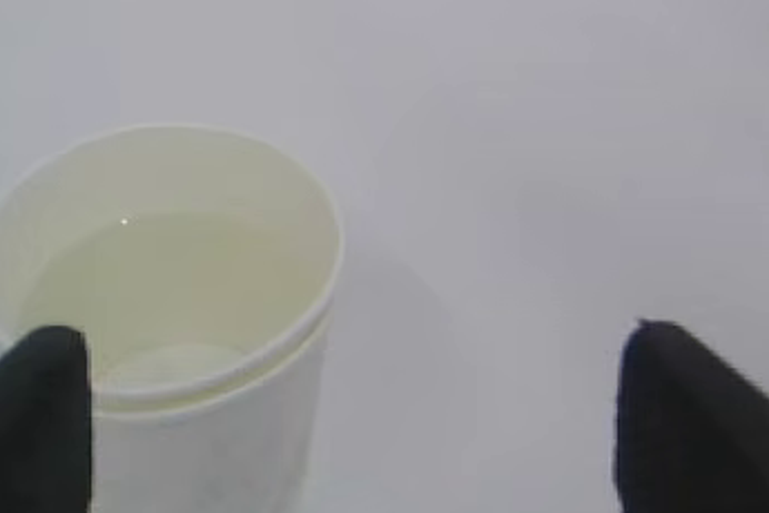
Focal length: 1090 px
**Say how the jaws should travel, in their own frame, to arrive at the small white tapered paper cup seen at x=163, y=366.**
left 4.7 cm, down 8.9 cm and forward 14.1 cm

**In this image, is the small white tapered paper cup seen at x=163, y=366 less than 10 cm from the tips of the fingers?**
no

